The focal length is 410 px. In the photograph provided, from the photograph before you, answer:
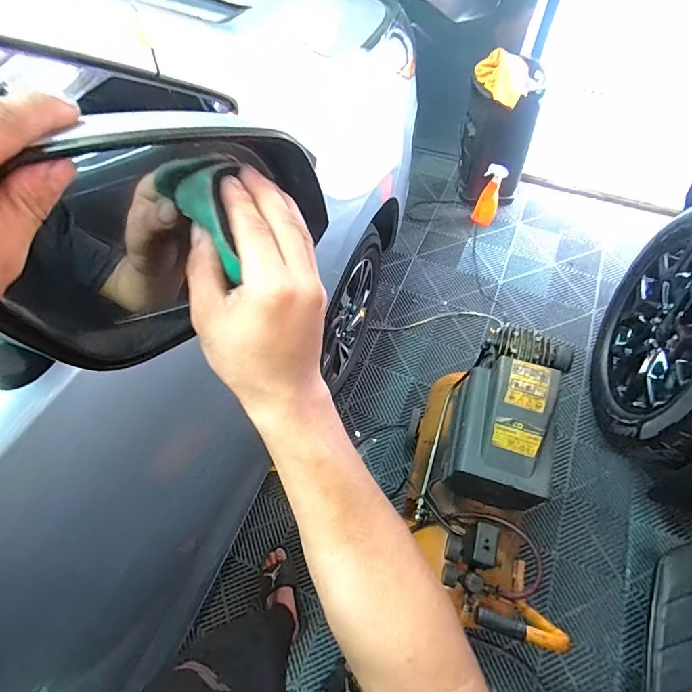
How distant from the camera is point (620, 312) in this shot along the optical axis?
138.9 cm

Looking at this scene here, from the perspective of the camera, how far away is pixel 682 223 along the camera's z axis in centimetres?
116.0

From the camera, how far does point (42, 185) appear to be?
7.87 inches

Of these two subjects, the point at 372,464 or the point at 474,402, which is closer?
the point at 474,402

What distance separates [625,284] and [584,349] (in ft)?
0.872

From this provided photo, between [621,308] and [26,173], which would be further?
[621,308]

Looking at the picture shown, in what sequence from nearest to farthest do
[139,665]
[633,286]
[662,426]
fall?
1. [139,665]
2. [662,426]
3. [633,286]

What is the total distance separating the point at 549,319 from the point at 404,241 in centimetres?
68.7

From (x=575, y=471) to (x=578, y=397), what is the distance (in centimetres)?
27.7

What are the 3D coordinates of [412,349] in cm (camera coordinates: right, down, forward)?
(25.9, 1.4, 158.0)

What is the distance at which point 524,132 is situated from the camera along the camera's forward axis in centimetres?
160.6

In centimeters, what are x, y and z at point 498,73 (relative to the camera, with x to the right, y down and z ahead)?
(56.5, -101.4, 151.0)

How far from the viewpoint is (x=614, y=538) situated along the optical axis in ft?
3.966

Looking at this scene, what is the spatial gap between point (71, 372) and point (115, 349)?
129 millimetres

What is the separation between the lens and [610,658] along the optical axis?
1.075 meters

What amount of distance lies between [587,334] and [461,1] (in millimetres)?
1785

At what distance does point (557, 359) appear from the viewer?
0.849 m

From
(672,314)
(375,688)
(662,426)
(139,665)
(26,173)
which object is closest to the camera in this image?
(26,173)

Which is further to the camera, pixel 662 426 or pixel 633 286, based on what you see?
pixel 633 286

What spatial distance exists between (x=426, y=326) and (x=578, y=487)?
751mm

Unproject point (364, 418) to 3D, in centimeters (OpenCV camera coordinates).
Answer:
(6.7, 25.8, 145.5)

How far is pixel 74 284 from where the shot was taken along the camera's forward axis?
450mm

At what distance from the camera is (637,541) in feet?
3.913
